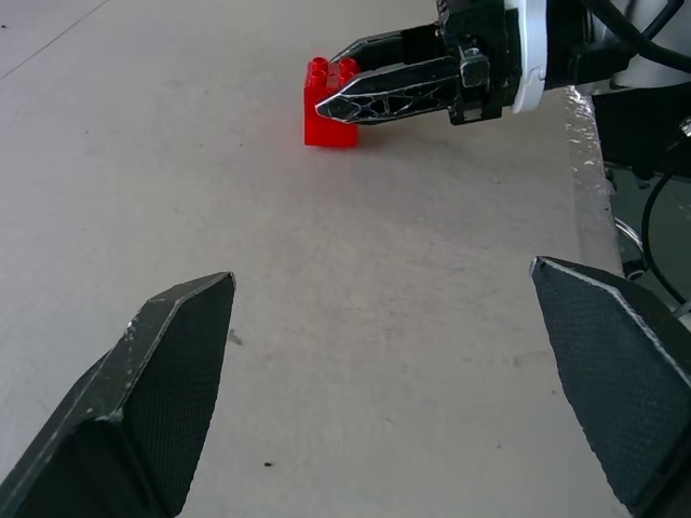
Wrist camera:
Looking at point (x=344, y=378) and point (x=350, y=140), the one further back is point (x=350, y=140).
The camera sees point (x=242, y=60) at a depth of thirty centimetres.
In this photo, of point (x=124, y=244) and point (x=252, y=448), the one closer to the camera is point (x=252, y=448).
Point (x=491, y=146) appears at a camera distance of twenty-six centimetres.
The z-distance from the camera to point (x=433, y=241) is twenty-two centimetres.
